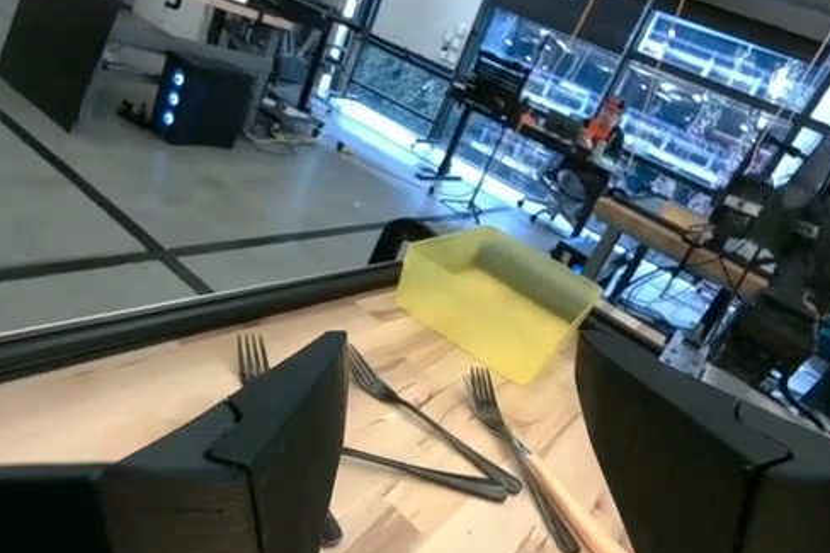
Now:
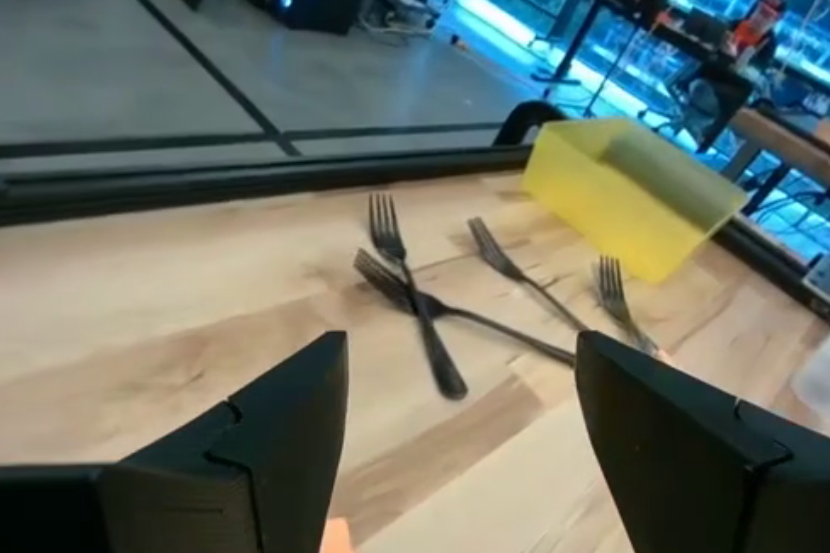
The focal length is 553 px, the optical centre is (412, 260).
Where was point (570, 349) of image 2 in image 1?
[446, 467]
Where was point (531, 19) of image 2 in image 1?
[411, 123]
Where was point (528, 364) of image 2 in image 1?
[404, 493]
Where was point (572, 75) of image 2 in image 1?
[453, 172]
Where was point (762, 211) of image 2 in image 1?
[634, 285]
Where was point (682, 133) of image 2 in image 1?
[558, 218]
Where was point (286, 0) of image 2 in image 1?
[168, 118]
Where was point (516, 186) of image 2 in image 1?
[390, 303]
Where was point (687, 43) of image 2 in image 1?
[550, 140]
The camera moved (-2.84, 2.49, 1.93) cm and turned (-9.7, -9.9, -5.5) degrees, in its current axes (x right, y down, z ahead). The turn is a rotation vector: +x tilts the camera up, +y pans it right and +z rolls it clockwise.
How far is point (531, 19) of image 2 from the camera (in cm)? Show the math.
Match in image 1: (411, 123)
Lens distortion: small
With the camera's turn undone = (411, 123) rotated by (9.7, 9.9, 5.5) degrees = (529, 20)
Disparity in x = 529 - 531 = -2 px, too small to triangulate
Depth by eye ≈ 483.4 cm
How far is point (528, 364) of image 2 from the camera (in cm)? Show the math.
Match in image 1: (404, 493)
Lens distortion: small
With the camera's turn undone = (404, 493) rotated by (9.7, 9.9, 5.5) degrees = (481, 393)
Disparity in x = 481 - 528 = -47 px
Pixels from centre = 481 - 412 = 69 px
Depth = (focal length * move right - pixels from centre * move ahead) / disparity = (553 * (-2.84) - 69 * 1.93) / (-47) = (-1570.52 - 133.17) / (-47) = -1703.69 / (-47) = 36.2 cm
